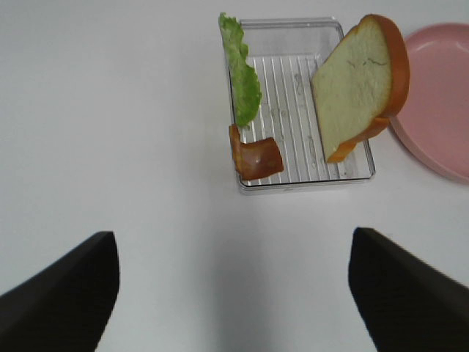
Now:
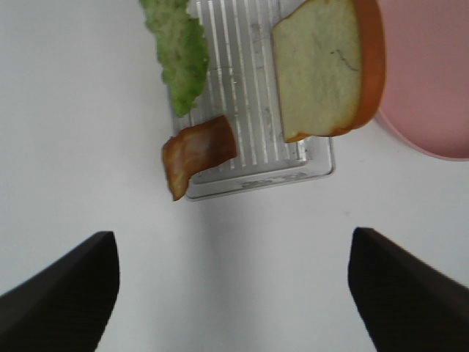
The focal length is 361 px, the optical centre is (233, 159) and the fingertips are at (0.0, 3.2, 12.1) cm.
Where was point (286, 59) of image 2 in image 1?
[325, 93]
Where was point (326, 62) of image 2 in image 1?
[360, 73]
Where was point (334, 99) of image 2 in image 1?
[370, 95]
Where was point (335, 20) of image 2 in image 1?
[365, 39]
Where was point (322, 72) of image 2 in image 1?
[357, 82]
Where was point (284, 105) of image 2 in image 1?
[324, 129]
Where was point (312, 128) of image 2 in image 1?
[352, 131]
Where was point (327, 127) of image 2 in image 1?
[366, 121]
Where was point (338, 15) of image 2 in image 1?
[366, 35]
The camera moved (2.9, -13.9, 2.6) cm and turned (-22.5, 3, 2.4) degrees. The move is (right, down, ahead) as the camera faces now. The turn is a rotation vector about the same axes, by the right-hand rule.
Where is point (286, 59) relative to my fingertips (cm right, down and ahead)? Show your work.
Same point in image 1: (325, 93)
Lens distortion: small
Without the rotation = (325, 93) rotated by (22.5, -3, -2.4) degrees = (312, -76)
Disparity in y = -76 − 59 = -135 px
Pixels from centre = -76 − 159 = -235 px
Depth = (focal length × move down − pixels from centre × move ahead) / disparity = (361 × (-13.9) − (-235) × 2.6) / (-135) = (-5017.9 − (-611)) / (-135) = -4406.9 / (-135) = 32.6 cm
Right of the camera = (x − centre x) × depth / focal length = (286 − 233) × 32.6 / 361 = 4.8 cm
Down from the camera = (y − centre y) × depth / focal length = (59 − 159) × 32.6 / 361 = -9.0 cm
From the fingertips = (right, down, depth) − fingertips = (4.8, -9.0, 32.6) − (0.0, 3.2, 12.1) = (4.8, -12.2, 20.5) cm
Is that point where the fingertips would close? no
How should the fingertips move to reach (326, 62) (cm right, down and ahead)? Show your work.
Same point in image 1: (360, 73)
Lens distortion: small
Without the rotation = (360, 73) rotated by (22.5, -3, -2.4) degrees = (354, -105)
Disparity in y = -105 − 62 = -167 px
Pixels from centre = -105 − 159 = -264 px
Depth = (focal length × move down − pixels from centre × move ahead) / disparity = (361 × (-13.9) − (-264) × 2.6) / (-167) = (-5017.9 − (-686.4)) / (-167) = -4331.5 / (-167) = 25.9 cm
Right of the camera = (x − centre x) × depth / focal length = (326 − 233) × 25.9 / 361 = 6.7 cm
Down from the camera = (y − centre y) × depth / focal length = (62 − 159) × 25.9 / 361 = -7.0 cm
From the fingertips = (right, down, depth) − fingertips = (6.7, -7.0, 25.9) − (0.0, 3.2, 12.1) = (6.7, -10.2, 13.8) cm
Is that point where the fingertips would close? no
